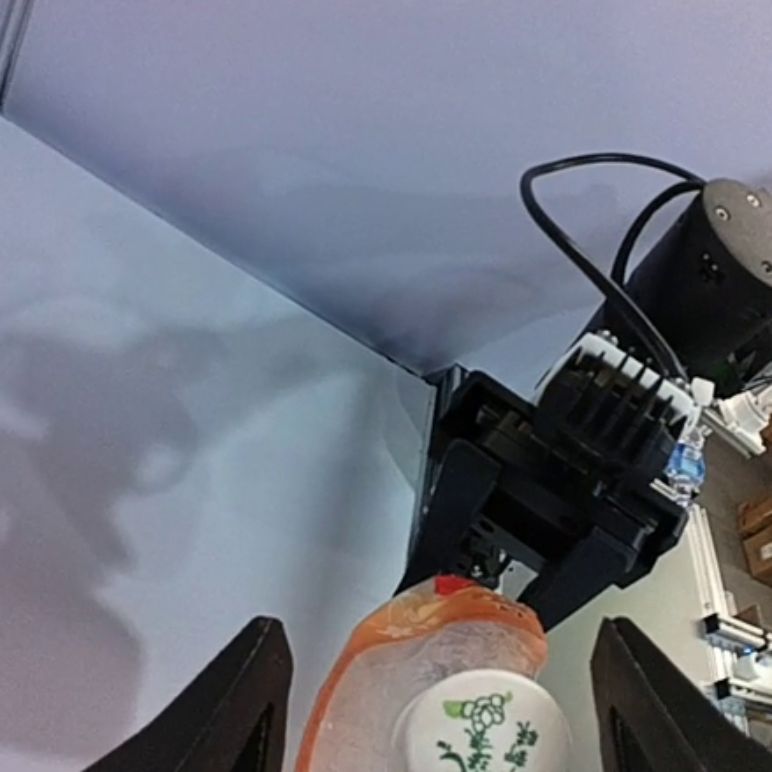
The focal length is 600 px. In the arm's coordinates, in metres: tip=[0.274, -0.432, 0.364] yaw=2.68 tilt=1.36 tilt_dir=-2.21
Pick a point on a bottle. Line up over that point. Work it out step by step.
Bottle: pixel (429, 691)
Spot straight below the gripper: (89, 753)
Gap right in the image: about -0.001 m
Gap up in the image: about -0.007 m, after correcting for the viewing angle (in raw pixels, the point is above the landing spot)
Image right, in the arm's axes = (cos(yaw), sin(yaw)) = (cos(2.68), sin(2.68)) = (-0.895, 0.445)
Image up, in the arm's axes = (-sin(yaw), cos(yaw)) = (-0.445, -0.895)
Move = gap right * image right + gap up * image up = -0.001 * (-0.895, 0.445) + (-0.007) * (-0.445, -0.895) = (0.004, 0.006) m
Target = tip + move = (0.274, -0.432) + (0.004, 0.006) = (0.278, -0.426) m
Distance to move = sqrt(0.004^2 + 0.006^2) = 0.007 m
Lined up before the move (within 0.02 m)? 0.007 < 0.02, so yes
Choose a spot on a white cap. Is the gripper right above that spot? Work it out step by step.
White cap: pixel (484, 714)
Spot straight below the gripper: (89, 753)
Gap right in the image: about 0.007 m
Gap up in the image: about -0.011 m, after correcting for the viewing angle (in raw pixels, the point is above the landing spot)
Image right, in the arm's axes = (cos(yaw), sin(yaw)) = (cos(2.68), sin(2.68)) = (-0.895, 0.445)
Image up, in the arm's axes = (-sin(yaw), cos(yaw)) = (-0.445, -0.895)
Move = gap right * image right + gap up * image up = 0.007 * (-0.895, 0.445) + (-0.011) * (-0.445, -0.895) = (-0.001, 0.013) m
Target = tip + move = (0.274, -0.432) + (-0.001, 0.013) = (0.273, -0.419) m
Distance to move = sqrt((-0.001)^2 + 0.013^2) = 0.013 m
Lined up (within 0.02 m)? 0.013 < 0.02, so yes
